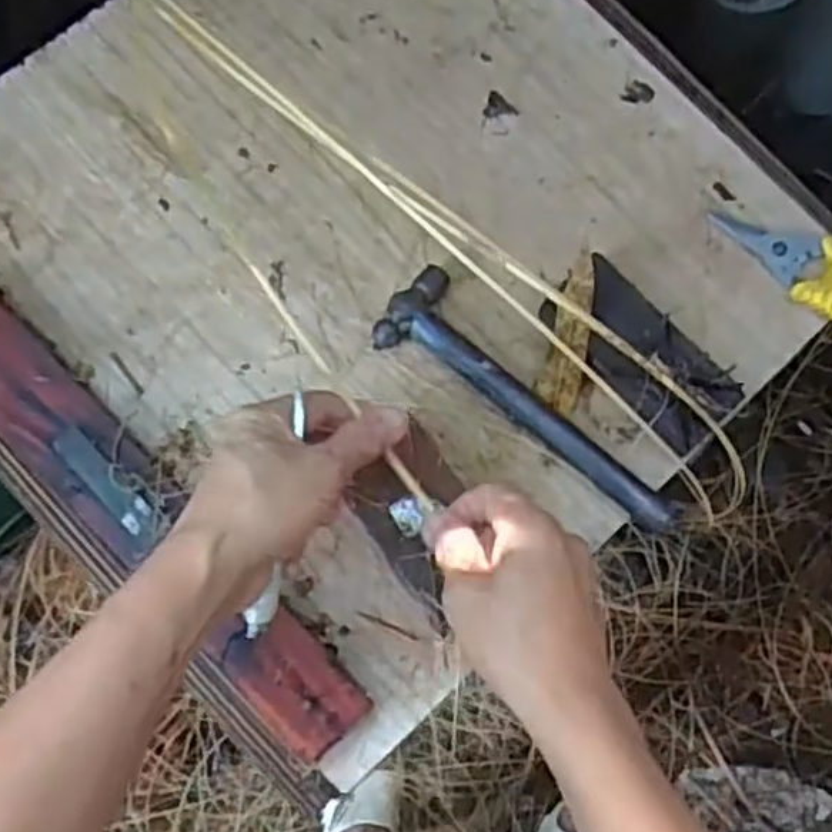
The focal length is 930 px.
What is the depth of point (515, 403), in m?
0.552
